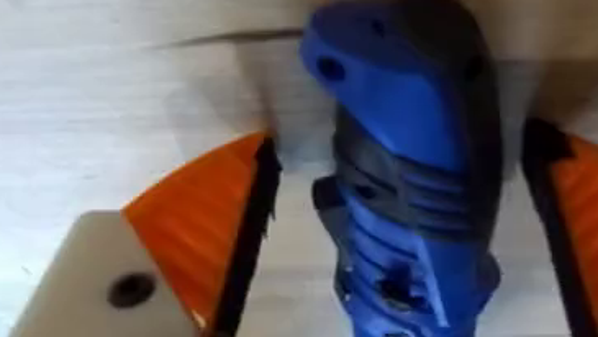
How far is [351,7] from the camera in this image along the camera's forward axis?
17.5 centimetres

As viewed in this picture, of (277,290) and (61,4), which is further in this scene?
(277,290)

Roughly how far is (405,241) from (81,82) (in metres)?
0.112

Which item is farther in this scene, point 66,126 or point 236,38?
point 66,126

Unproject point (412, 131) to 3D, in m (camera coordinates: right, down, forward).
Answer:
(0.032, -0.011, 0.168)

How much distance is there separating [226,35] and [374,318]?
0.105 m

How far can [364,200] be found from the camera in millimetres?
186

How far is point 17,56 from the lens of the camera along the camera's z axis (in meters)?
0.192

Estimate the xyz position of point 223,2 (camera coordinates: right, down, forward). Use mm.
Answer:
(-20, -46, 168)

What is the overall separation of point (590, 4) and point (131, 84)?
0.452ft

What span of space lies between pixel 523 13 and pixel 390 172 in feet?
0.194

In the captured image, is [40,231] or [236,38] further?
[40,231]

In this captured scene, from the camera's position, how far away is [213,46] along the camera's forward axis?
0.588 feet

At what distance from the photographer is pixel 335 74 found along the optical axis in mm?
175

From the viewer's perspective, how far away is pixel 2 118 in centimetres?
21.2

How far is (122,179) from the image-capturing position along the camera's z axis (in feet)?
0.744

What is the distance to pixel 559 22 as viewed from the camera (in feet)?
0.516
